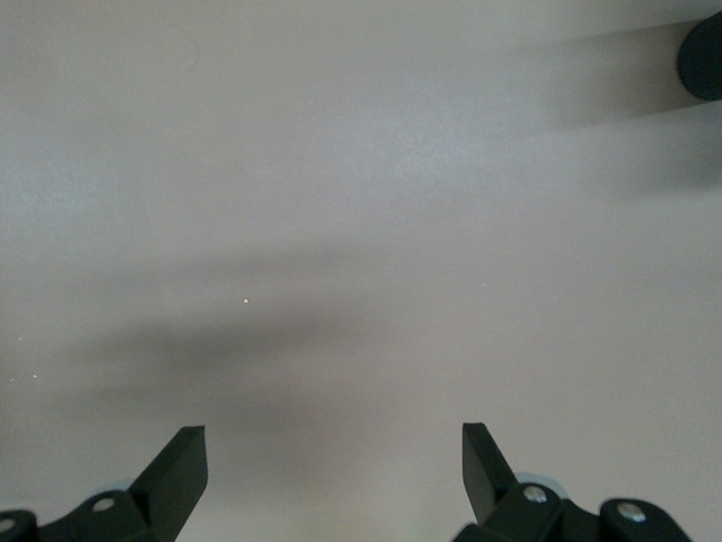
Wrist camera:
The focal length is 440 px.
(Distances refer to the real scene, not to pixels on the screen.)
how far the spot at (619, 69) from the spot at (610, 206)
~16.3 centimeters.

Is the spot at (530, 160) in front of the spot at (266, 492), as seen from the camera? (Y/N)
Y.

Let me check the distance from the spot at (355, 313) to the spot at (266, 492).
~29.8 centimeters.

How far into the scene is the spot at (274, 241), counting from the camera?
~56.0 centimeters.

